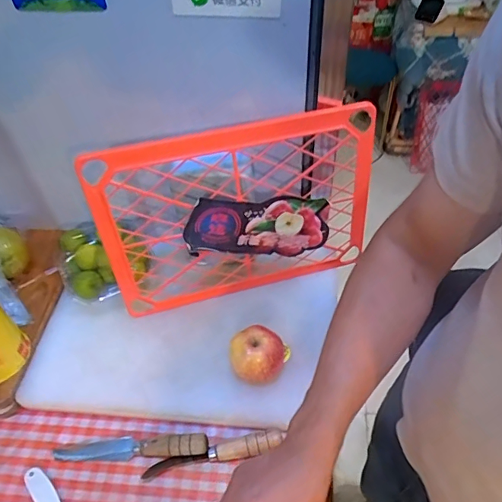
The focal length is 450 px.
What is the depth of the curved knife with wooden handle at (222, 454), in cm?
56.4
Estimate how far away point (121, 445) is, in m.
0.564
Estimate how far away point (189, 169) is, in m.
0.615
